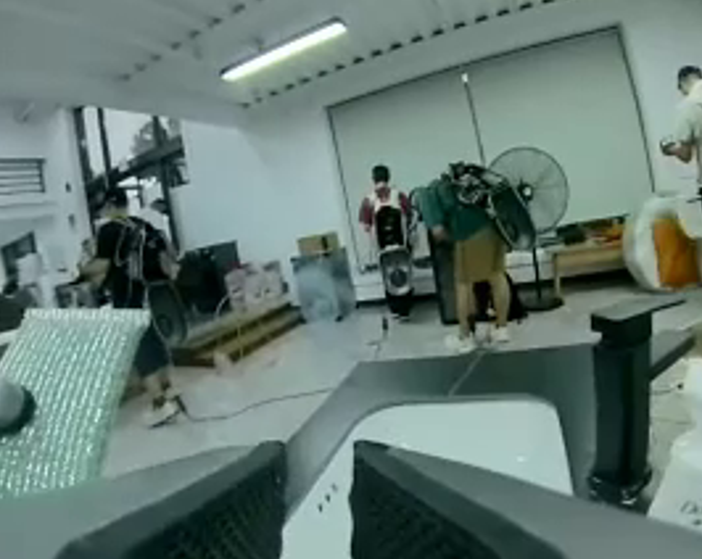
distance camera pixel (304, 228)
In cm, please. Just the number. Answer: 479.2
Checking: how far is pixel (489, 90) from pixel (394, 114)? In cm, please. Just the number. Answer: 108.4
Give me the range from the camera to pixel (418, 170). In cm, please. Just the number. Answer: 435.5
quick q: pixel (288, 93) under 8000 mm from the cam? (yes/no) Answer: yes
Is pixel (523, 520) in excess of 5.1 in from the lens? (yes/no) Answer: no
